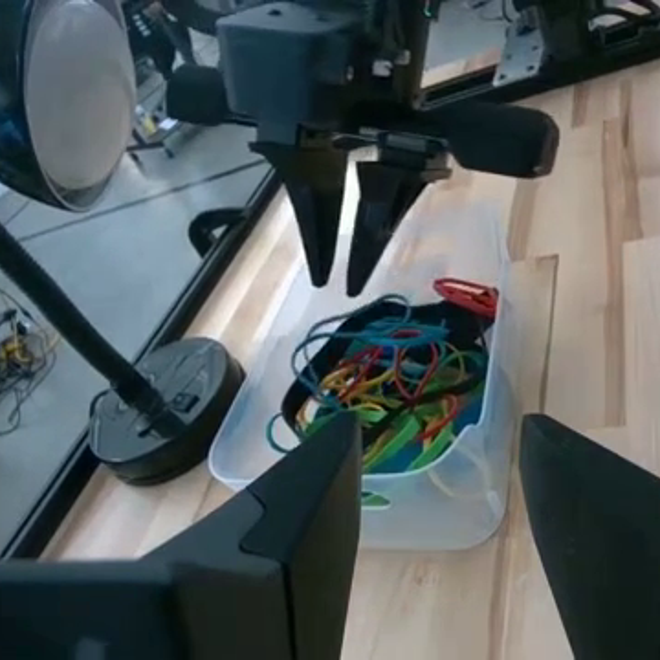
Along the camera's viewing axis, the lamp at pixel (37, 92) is 26.9 cm out.
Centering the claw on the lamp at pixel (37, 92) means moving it 17.2 cm to the left and 6.8 cm up.
